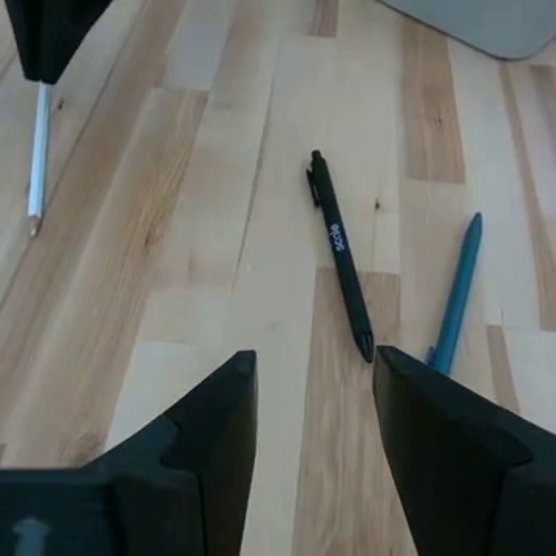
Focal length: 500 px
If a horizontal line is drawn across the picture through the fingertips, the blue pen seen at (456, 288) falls above it.
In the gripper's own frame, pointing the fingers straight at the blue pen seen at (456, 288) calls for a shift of 9.1 cm right and 3.9 cm down.
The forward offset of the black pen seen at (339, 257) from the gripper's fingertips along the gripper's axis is 16.9 cm.
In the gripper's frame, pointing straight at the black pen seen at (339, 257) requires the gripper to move down.
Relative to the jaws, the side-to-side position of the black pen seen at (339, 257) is 2.9 cm right.
